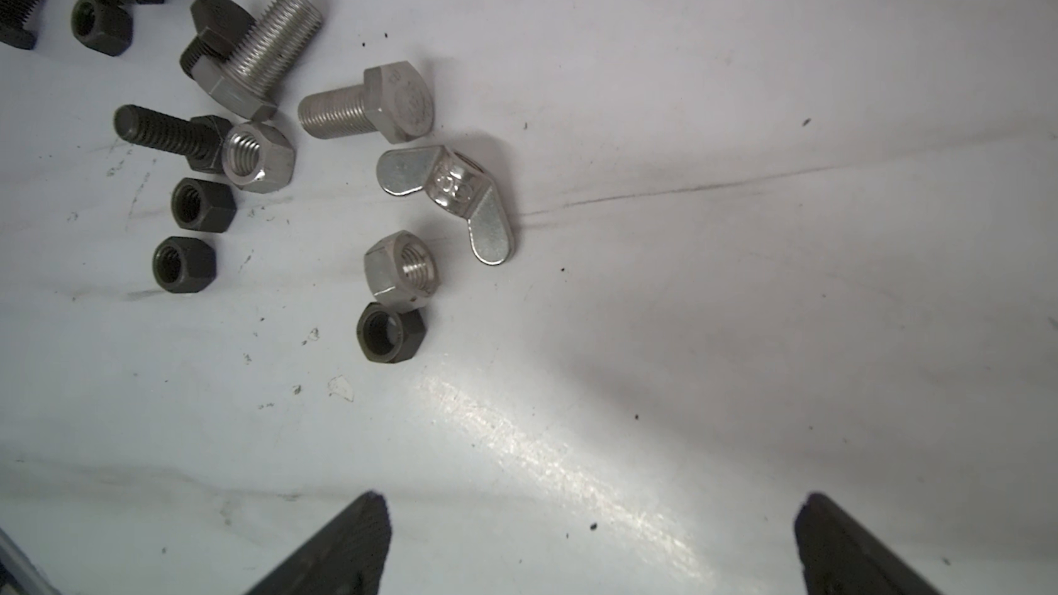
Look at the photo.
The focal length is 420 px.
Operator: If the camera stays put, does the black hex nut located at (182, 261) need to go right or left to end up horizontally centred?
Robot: Right.
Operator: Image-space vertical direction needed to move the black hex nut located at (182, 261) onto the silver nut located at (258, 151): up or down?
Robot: Up.
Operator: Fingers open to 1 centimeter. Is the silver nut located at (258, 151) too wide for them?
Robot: Yes.
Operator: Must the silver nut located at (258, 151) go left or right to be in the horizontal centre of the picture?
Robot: Right.
